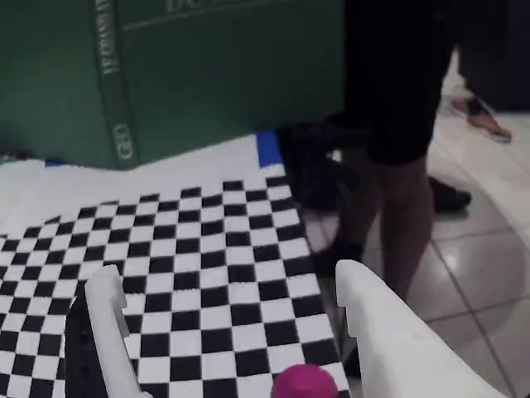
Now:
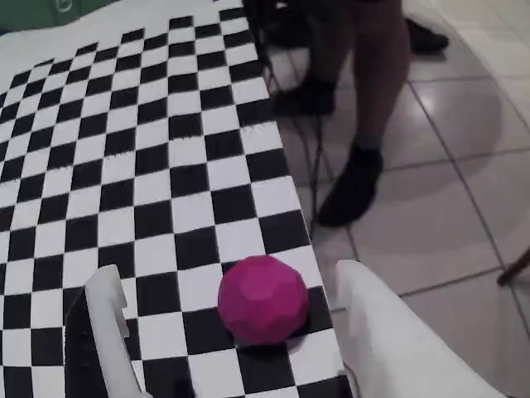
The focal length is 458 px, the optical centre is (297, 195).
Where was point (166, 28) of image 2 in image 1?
[220, 189]
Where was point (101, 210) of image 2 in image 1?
[172, 330]
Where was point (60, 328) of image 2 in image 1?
out of view
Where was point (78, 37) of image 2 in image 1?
[138, 185]
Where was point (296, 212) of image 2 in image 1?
[331, 340]
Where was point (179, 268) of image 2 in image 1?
[238, 376]
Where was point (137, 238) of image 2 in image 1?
[203, 353]
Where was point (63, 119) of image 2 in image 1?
[133, 256]
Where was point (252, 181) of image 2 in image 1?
[296, 317]
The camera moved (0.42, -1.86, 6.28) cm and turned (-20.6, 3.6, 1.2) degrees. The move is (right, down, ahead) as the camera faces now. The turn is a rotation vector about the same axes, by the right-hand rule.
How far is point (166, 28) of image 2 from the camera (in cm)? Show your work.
In image 1: (220, 189)
Lens distortion: too large to triangulate
Depth by eye ≈ 31.8 cm
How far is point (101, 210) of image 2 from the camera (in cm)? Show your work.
In image 1: (172, 330)
Lens distortion: too large to triangulate
Depth by eye ≈ 21.3 cm
